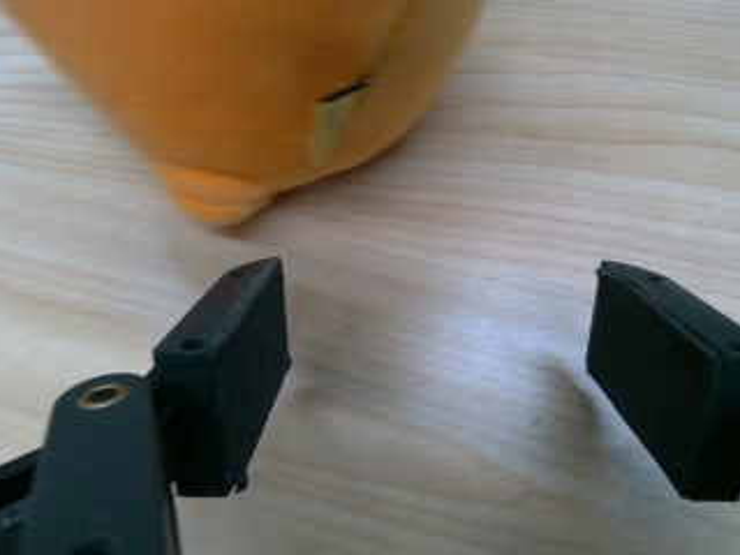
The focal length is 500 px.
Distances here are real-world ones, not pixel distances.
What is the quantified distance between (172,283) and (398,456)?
0.07 metres

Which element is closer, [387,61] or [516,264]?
[387,61]

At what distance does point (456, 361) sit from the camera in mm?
113

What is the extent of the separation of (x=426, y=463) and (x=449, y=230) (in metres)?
0.06

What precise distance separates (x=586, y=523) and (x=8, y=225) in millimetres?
161

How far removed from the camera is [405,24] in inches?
3.34

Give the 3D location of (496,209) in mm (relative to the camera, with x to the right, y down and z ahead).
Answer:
(34, -19, 135)

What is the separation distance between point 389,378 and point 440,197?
0.175ft

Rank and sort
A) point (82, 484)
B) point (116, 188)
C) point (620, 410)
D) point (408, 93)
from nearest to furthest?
point (82, 484) < point (620, 410) < point (408, 93) < point (116, 188)

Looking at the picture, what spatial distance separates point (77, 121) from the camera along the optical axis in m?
0.16

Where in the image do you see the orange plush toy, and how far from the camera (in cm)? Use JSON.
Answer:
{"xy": [243, 79], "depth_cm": 8.9}

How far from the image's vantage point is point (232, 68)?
0.09m

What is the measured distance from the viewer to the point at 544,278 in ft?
0.40

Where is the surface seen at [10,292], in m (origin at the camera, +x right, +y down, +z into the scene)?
(-0.090, 0.004, 0.130)

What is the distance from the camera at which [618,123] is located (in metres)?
0.15

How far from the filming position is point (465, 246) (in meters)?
0.13

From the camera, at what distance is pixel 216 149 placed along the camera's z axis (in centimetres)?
10.4

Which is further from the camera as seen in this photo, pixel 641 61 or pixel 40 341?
pixel 641 61
